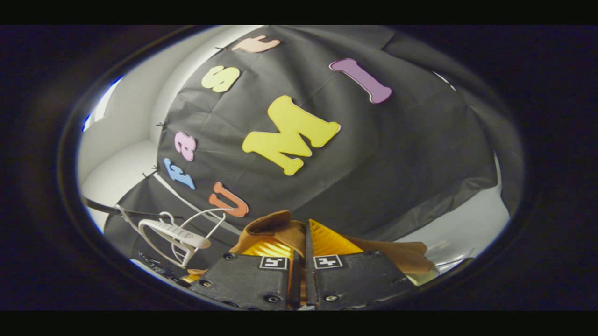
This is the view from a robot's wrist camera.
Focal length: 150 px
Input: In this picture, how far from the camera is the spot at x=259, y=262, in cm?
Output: 7.3 centimeters.
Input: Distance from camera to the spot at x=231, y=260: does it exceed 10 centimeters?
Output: No.
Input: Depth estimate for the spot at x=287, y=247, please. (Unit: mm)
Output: 100 millimeters.
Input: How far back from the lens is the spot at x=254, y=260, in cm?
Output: 7.6 centimeters.
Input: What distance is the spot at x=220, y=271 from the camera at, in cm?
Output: 6.2 centimeters.
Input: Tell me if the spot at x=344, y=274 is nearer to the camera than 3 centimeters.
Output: No.
